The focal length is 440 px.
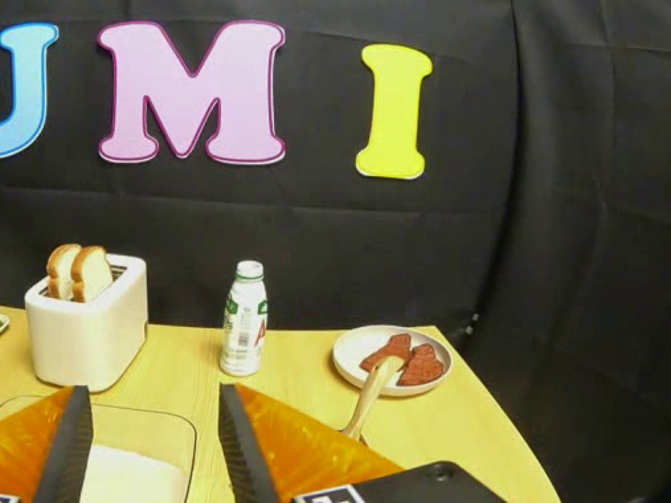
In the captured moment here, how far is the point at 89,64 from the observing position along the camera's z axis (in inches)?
24.93

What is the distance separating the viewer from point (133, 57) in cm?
66.2

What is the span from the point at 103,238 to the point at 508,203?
0.968 meters

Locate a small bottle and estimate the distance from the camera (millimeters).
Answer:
(245, 320), 609 millimeters

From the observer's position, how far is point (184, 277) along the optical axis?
2.708 ft

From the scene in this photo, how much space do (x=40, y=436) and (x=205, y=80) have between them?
785mm

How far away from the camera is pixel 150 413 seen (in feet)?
1.666

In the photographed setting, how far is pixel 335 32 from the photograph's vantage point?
784 mm

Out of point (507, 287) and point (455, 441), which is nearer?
point (455, 441)

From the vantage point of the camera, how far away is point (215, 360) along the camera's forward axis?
0.677m

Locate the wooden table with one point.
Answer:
[496, 456]

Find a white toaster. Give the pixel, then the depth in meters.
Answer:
[86, 318], 0.468 meters

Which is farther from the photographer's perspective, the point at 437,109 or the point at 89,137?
the point at 437,109

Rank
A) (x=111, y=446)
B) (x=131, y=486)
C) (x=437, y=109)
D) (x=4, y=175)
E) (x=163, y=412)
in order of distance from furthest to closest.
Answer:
(x=437, y=109)
(x=4, y=175)
(x=163, y=412)
(x=111, y=446)
(x=131, y=486)

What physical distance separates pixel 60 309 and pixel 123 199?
1.164ft

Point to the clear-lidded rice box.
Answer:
(131, 482)

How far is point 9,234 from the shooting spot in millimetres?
671

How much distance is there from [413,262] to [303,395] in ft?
1.568

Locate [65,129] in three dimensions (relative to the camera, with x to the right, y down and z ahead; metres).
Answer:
(-0.500, -0.265, 0.654)

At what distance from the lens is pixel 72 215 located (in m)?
0.708

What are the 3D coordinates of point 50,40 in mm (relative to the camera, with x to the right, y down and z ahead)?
(-515, -471, 588)
